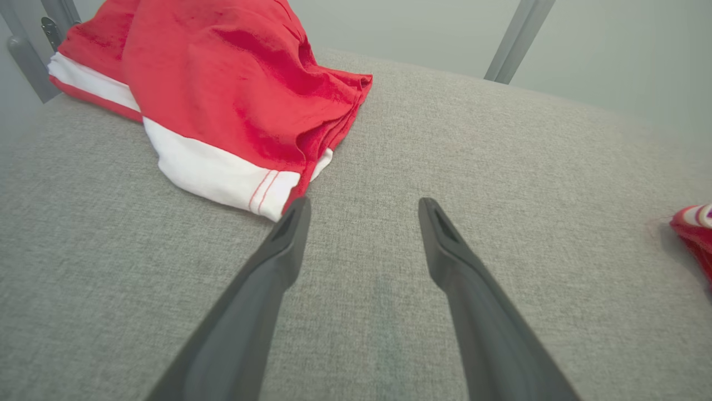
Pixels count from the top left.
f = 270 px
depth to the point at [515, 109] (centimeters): 29.0
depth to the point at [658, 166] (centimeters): 25.6
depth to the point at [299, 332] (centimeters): 11.6
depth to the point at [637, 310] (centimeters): 14.5
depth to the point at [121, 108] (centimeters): 19.0
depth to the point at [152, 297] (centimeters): 11.5
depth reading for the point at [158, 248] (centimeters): 12.9
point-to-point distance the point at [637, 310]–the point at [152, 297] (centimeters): 25.2
